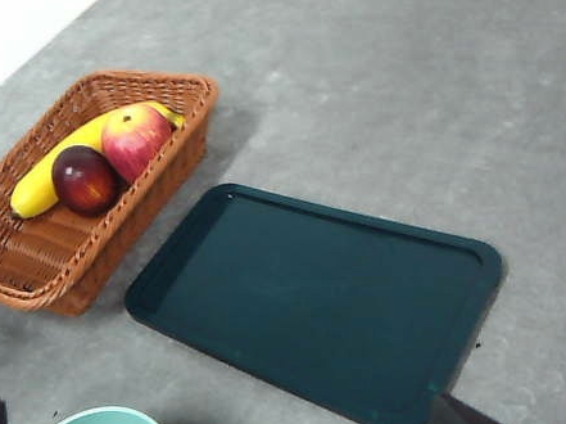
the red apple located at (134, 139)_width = 6.7 centimetres
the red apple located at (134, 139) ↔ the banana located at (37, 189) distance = 11.2 centimetres
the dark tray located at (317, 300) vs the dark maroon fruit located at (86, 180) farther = the dark maroon fruit
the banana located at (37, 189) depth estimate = 56.5 centimetres
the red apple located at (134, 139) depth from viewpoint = 53.2 centimetres
